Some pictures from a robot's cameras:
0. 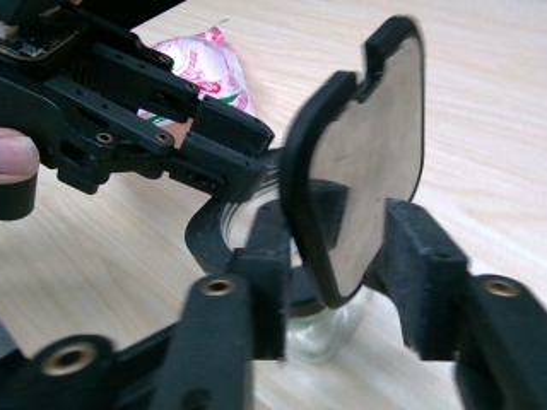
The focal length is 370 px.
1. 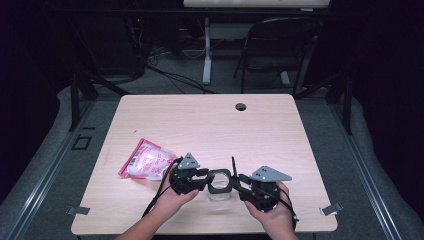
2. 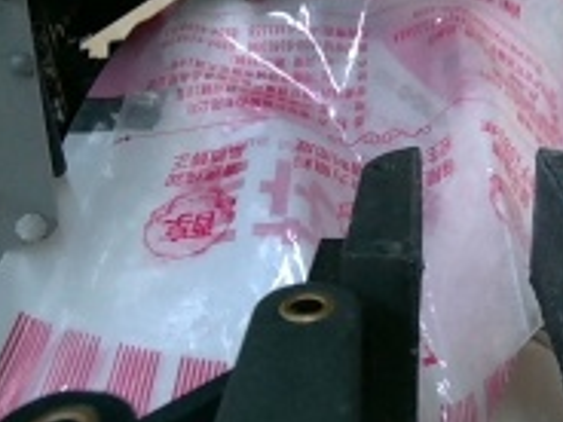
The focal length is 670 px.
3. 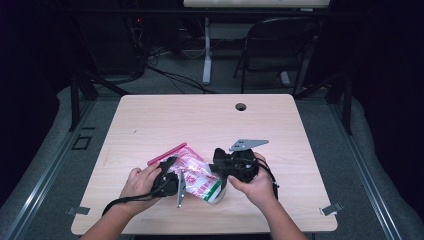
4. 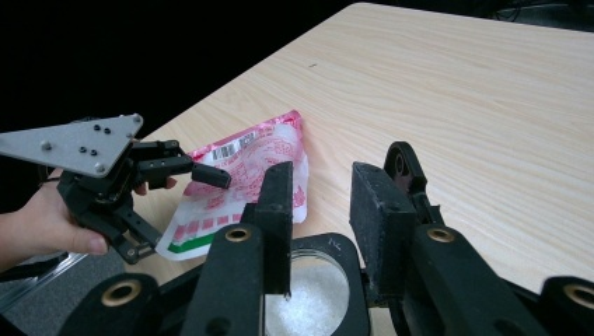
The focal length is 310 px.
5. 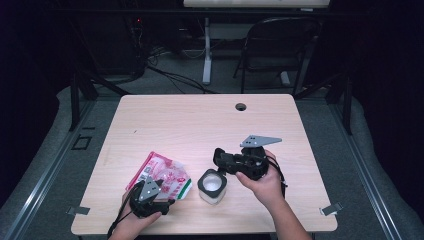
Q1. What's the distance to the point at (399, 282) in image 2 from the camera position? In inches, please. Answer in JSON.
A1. {"value_in": 2.9}

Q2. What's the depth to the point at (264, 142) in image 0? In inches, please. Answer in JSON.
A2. {"value_in": 7.5}

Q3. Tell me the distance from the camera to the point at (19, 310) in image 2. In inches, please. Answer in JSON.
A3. {"value_in": 6.3}

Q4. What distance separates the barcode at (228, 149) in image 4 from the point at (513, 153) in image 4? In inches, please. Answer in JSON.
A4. {"value_in": 12.3}

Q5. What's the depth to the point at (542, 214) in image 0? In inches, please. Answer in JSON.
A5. {"value_in": 9.1}

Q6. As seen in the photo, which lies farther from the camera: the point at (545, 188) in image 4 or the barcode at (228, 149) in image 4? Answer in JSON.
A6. {"value": "barcode at (228, 149) in image 4"}

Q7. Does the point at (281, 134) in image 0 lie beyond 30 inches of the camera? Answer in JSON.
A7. {"value": false}

